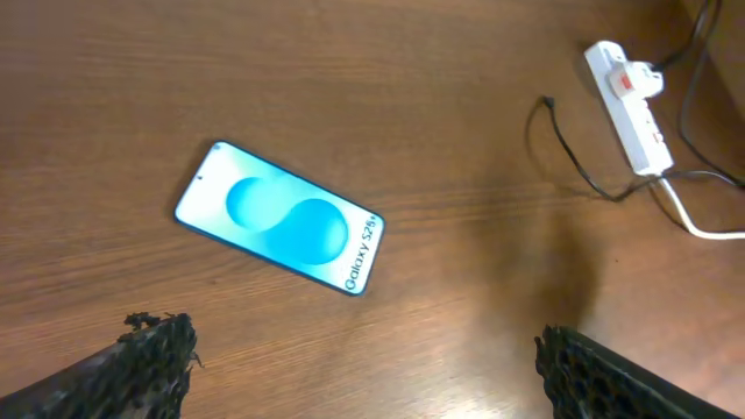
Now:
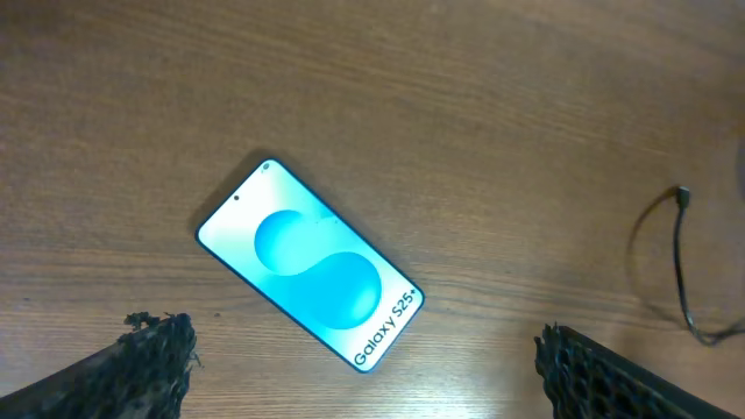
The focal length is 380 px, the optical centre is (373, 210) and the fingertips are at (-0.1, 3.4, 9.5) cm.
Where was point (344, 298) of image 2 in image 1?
[318, 236]
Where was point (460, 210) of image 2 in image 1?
[387, 150]
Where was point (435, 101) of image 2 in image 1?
[337, 75]
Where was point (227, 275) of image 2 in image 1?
[212, 246]
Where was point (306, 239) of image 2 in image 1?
[270, 196]
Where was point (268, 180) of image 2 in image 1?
[222, 158]
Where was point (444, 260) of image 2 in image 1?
[388, 191]
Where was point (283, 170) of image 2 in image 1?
[232, 148]
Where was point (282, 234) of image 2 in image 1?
[249, 198]
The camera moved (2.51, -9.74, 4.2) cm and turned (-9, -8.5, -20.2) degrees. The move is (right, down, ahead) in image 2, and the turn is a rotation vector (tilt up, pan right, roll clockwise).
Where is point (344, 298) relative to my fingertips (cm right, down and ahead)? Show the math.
Match in image 1: (318, 236)
Lens distortion: small
Without the rotation = (318, 236) rotated by (9, 8.5, 20.2) degrees = (378, 167)
Shift in y = 167 - 298 = -131 px
Pixels from centre = 167 - 210 = -43 px
Depth = (focal length · move down - pixels from centre · move ahead) / shift = (380 · (-9.74) - (-43) · 4.2) / (-131) = (-3701.2 - (-180.6)) / (-131) = -3520.6 / (-131) = 26.9 cm
Right of the camera = (x - centre x) · depth / focal length = (344 - 373) · 26.9 / 380 = -2.1 cm
Down from the camera = (y - centre y) · depth / focal length = (298 - 210) · 26.9 / 380 = 6.2 cm
Offset = (right, down, depth) - fingertips = (-2.1, 6.2, 26.9) - (-0.1, 3.4, 9.5) = (-2.0, 2.8, 17.4) cm
Is that point where the fingertips would close? no
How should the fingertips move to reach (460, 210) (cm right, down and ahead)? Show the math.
Match in image 1: (387, 150)
Lens distortion: small
Without the rotation = (387, 150) rotated by (9, 8.5, 20.2) degrees = (477, 105)
Shift in y = 105 - 210 = -105 px
Pixels from centre = 105 - 210 = -105 px
Depth = (focal length · move down - pixels from centre · move ahead) / shift = (380 · (-9.74) - (-105) · 4.2) / (-105) = (-3701.2 - (-441)) / (-105) = -3260.2 / (-105) = 31.0 cm
Right of the camera = (x - centre x) · depth / focal length = (460 - 373) · 31.0 / 380 = 7.1 cm
Down from the camera = (y - centre y) · depth / focal length = (210 - 210) · 31.0 / 380 = 0.0 cm
Offset = (right, down, depth) - fingertips = (7.1, 0.0, 31.0) - (-0.1, 3.4, 9.5) = (7.2, -3.4, 21.5) cm
Is that point where the fingertips would close? no
